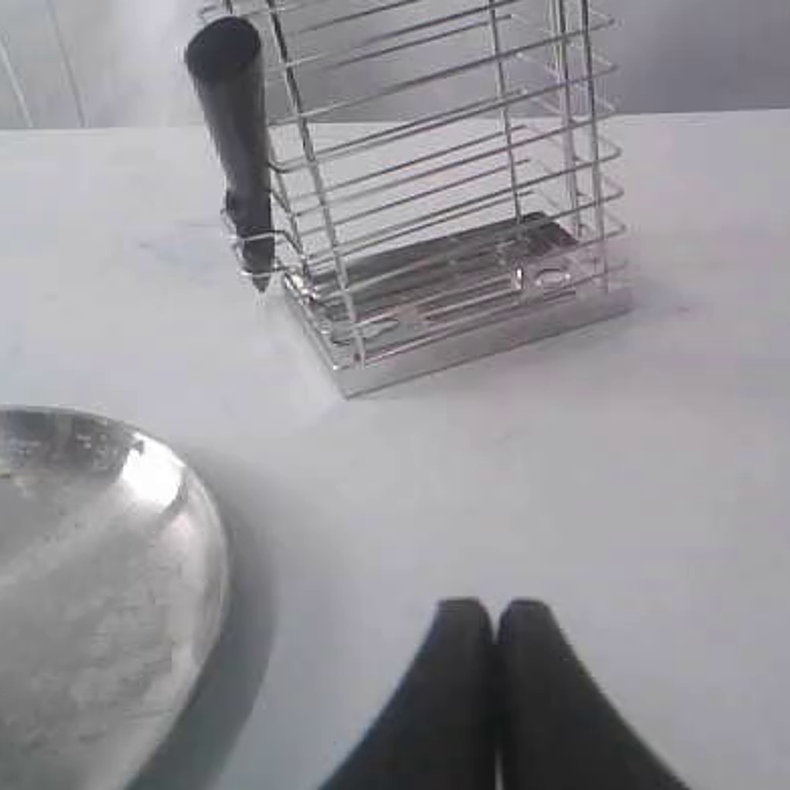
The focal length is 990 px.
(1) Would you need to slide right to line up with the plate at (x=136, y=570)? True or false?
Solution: False.
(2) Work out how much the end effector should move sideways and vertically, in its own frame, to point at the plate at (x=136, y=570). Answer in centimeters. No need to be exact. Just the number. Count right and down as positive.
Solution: [-12, 10]
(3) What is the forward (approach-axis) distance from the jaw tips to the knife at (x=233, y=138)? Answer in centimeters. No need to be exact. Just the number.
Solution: 29
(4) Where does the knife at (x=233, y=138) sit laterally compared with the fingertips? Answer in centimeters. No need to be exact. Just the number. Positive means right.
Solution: -9
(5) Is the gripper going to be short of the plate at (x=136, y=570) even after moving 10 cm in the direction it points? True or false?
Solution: True.
